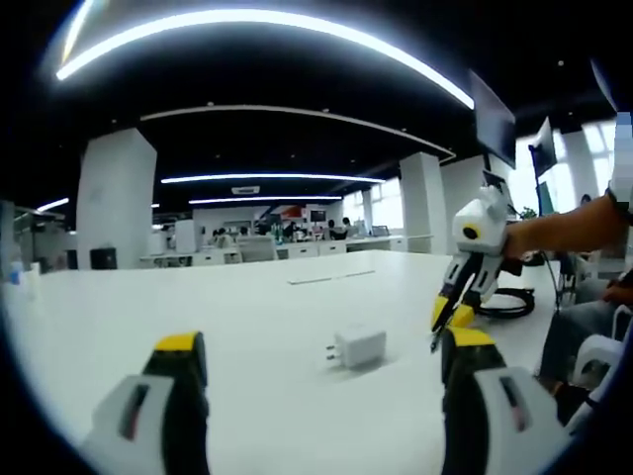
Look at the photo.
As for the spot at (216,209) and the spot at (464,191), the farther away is the spot at (216,209).
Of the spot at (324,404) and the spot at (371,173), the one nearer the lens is the spot at (324,404).
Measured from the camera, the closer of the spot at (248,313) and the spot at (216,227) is the spot at (248,313).
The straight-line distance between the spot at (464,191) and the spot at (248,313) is 19.0 feet.
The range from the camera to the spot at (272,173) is 16.2 feet.
